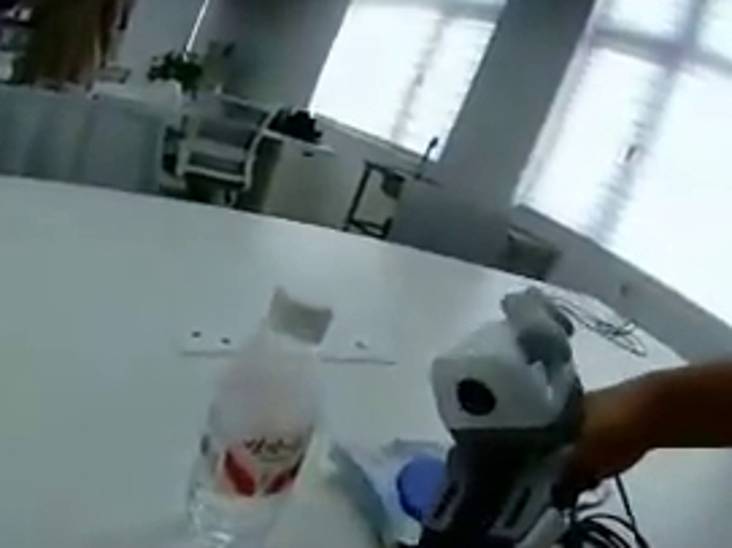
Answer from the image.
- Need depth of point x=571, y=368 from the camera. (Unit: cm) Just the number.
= 31
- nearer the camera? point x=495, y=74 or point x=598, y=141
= point x=598, y=141
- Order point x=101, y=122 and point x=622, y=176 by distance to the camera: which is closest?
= point x=101, y=122
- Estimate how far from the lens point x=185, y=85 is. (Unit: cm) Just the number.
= 344
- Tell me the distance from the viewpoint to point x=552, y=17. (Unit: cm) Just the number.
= 306
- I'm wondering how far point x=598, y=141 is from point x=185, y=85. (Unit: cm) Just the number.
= 250
